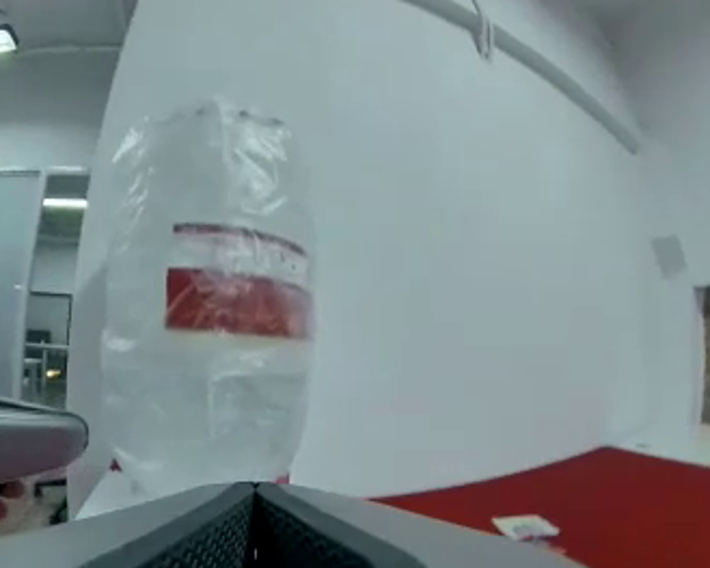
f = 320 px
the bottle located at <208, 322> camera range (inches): 9.9
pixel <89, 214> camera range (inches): 17.0
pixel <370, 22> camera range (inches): 31.0
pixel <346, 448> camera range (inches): 23.2
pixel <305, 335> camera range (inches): 12.6
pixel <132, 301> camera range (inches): 9.7
